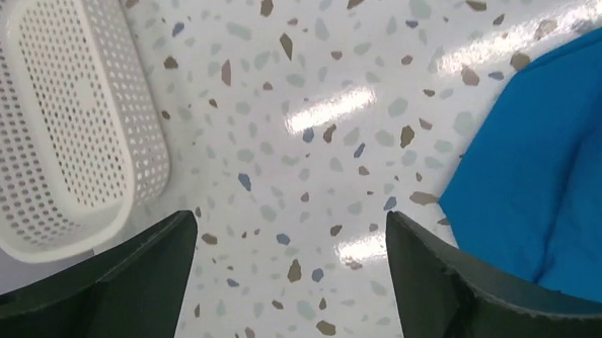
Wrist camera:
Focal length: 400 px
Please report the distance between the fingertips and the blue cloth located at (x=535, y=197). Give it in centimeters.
25.6 centimeters.
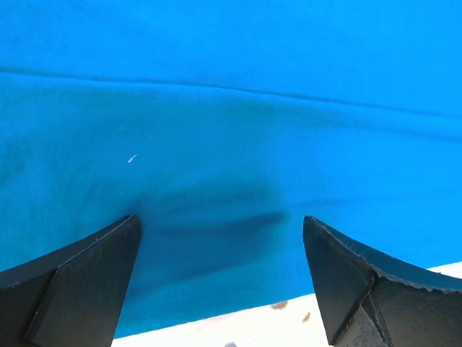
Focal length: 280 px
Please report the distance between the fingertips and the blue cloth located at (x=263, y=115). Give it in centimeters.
6.3 centimeters.
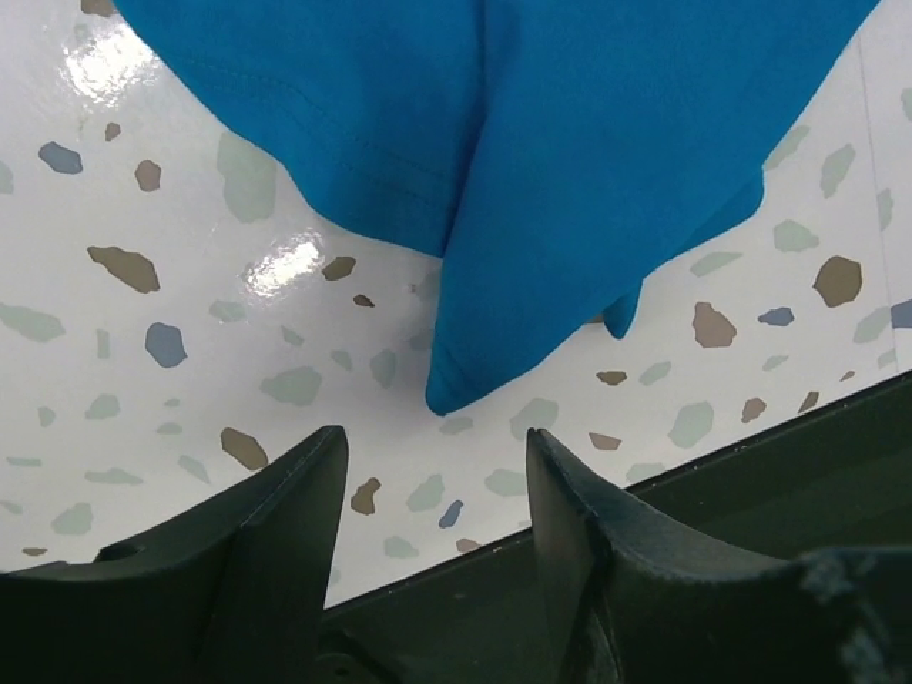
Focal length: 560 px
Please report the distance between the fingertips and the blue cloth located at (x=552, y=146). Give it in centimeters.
7.9 centimeters.
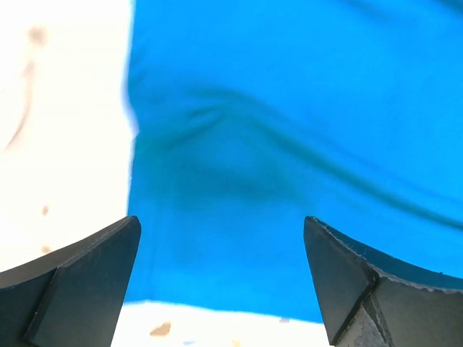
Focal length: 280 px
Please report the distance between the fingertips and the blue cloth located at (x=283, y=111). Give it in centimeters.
8.2 centimeters.
